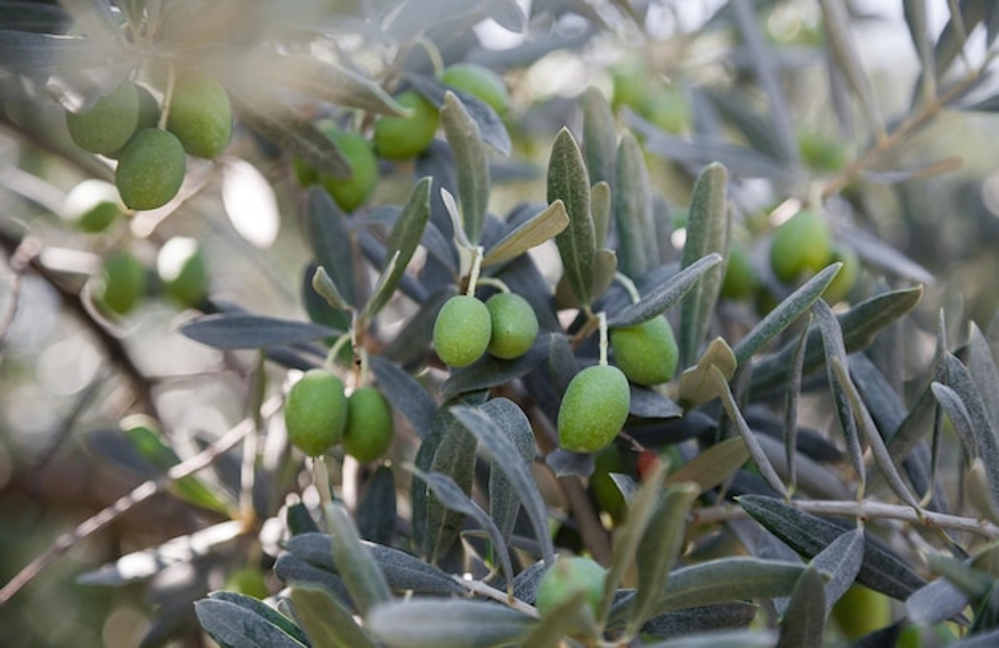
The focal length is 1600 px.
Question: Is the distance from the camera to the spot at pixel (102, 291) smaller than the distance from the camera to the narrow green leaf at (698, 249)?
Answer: nope

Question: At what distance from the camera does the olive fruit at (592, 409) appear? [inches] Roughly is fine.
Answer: 15 inches

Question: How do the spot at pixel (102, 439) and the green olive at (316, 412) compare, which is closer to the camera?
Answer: the green olive at (316, 412)

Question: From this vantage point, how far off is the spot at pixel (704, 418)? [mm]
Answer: 420 millimetres

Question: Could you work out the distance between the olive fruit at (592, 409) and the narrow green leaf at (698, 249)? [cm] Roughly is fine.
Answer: 6 centimetres

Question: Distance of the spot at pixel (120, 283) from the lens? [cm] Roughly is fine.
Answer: 54 centimetres

